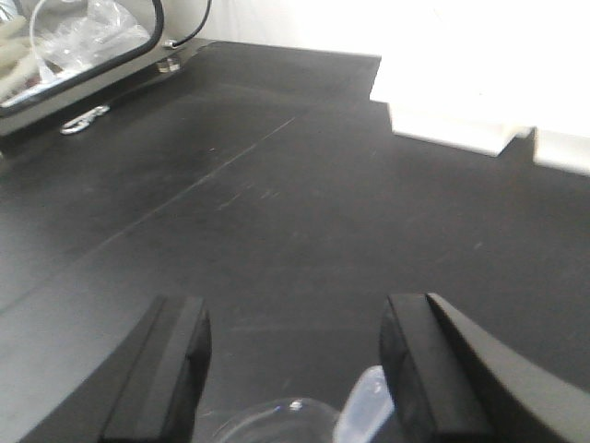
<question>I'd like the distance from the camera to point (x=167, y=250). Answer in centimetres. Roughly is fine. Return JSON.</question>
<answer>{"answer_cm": 44}</answer>
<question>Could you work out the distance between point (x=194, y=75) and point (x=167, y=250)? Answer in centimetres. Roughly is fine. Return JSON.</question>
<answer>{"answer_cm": 52}</answer>
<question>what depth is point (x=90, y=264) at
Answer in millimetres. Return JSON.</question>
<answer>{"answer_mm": 447}</answer>
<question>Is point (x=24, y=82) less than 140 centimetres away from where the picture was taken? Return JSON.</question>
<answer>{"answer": true}</answer>
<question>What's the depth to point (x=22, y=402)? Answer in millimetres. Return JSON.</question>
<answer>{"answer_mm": 326}</answer>
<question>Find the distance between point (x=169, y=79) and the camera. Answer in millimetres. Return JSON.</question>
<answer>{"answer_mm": 867}</answer>
